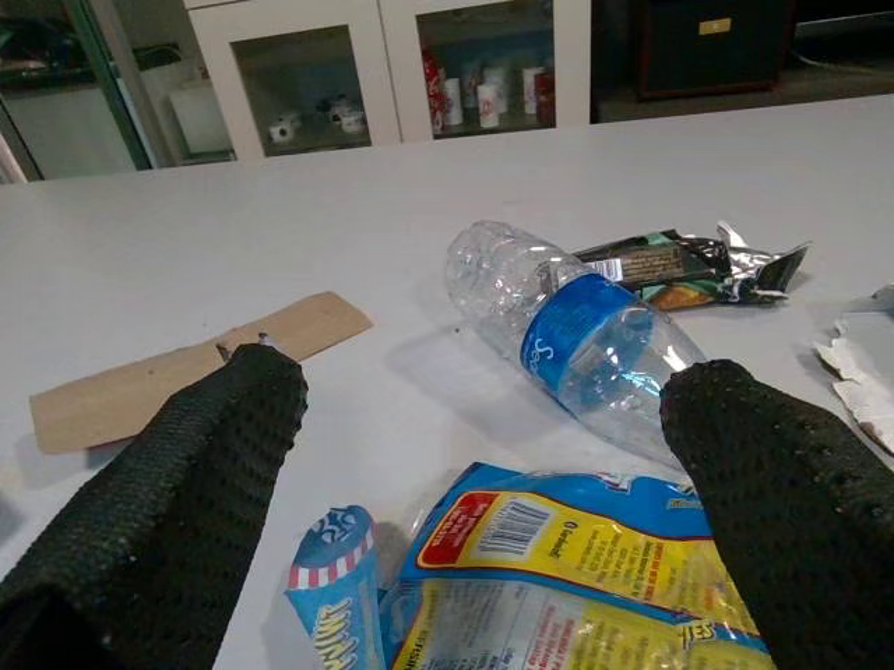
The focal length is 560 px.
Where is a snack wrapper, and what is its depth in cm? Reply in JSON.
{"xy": [675, 271], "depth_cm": 26.5}
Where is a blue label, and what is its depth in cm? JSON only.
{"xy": [584, 303], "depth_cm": 20.6}
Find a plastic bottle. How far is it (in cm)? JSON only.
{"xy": [601, 349], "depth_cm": 20.2}
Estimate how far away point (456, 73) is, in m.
0.991
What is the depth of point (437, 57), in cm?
97.8
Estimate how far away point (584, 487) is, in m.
0.167
